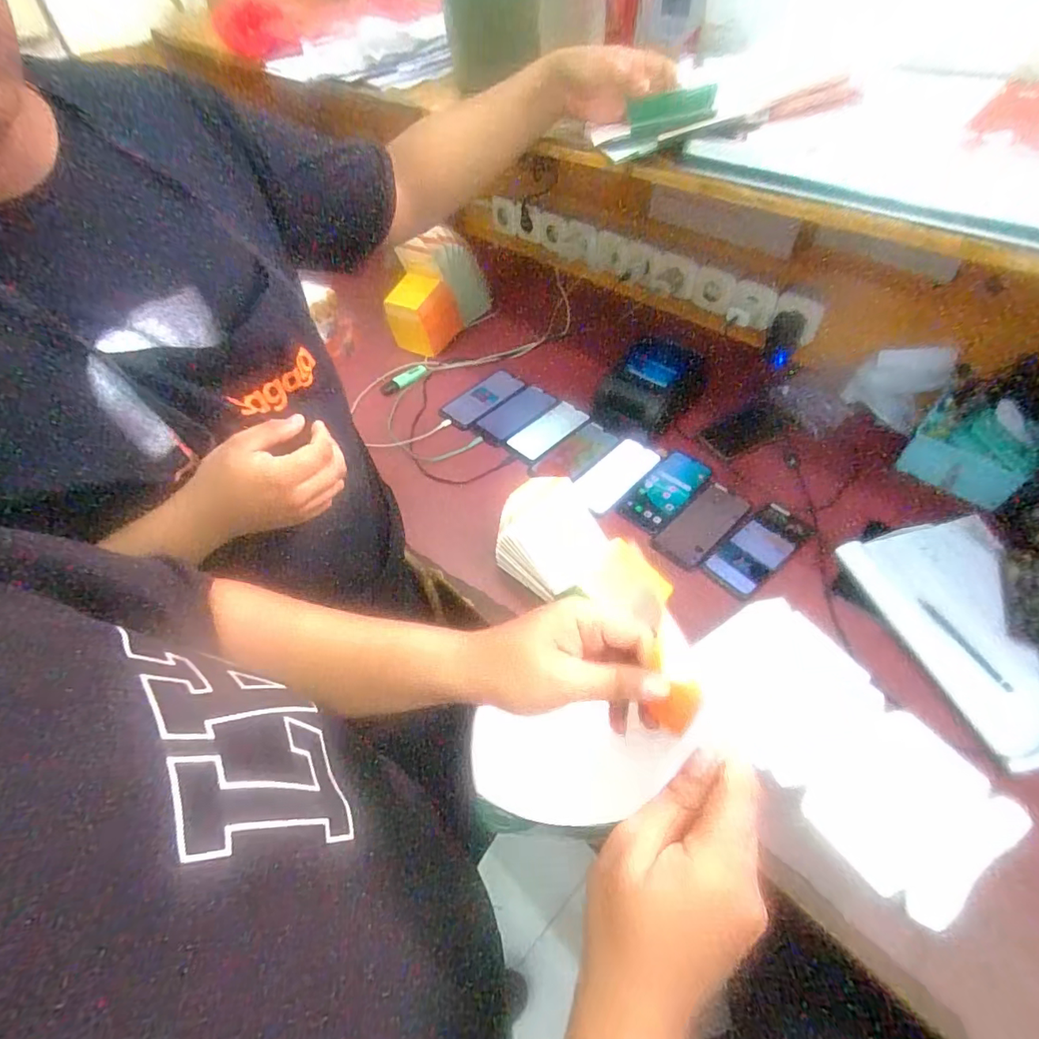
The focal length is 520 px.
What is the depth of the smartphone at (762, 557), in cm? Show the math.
Opposite edges: (721, 585), (793, 514)
Physical span parallel to the image plane ≈ 14.7 cm
Span in pixels = sqrt((793 - 721)^2 + (585 - 514)^2) = 101 px
Distance from the camera = focal length * physical span / span in pixels = 520 * 14.7 / 101 = 75.7 cm
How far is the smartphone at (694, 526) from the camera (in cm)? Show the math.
Opposite edges: (731, 492), (669, 560)
Physical span parallel to the image plane ≈ 14.0 cm
Span in pixels = sqrt((731 - 669)^2 + (560 - 492)^2) = 92 px
Distance from the camera = focal length * physical span / span in pixels = 520 * 14.0 / 92 = 79.1 cm
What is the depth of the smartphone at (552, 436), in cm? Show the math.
Opposite edges: (516, 454), (577, 409)
Physical span parallel to the image plane ≈ 13.8 cm
Span in pixels = sqrt((577 - 516)^2 + (454 - 409)^2) = 76 px
Distance from the camera = focal length * physical span / span in pixels = 520 * 13.8 / 76 = 94.4 cm
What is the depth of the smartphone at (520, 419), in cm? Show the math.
Opposite edges: (484, 439), (545, 392)
Physical span parallel to the image plane ≈ 14.6 cm
Span in pixels = sqrt((545 - 484)^2 + (439 - 392)^2) = 77 px
Distance from the camera = focal length * physical span / span in pixels = 520 * 14.6 / 77 = 98.6 cm
